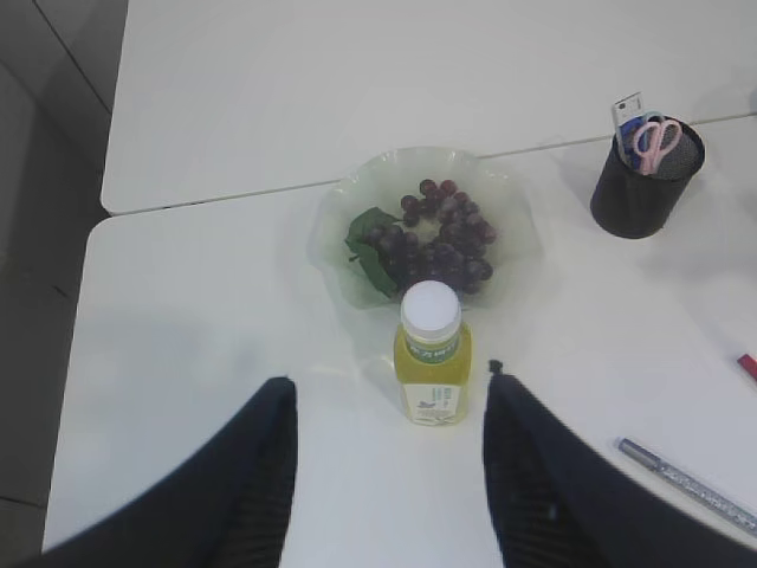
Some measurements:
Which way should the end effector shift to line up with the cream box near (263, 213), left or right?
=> I can't find the cream box in this picture.
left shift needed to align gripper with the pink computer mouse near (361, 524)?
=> The camera can't see the pink computer mouse from here.
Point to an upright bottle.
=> (432, 368)
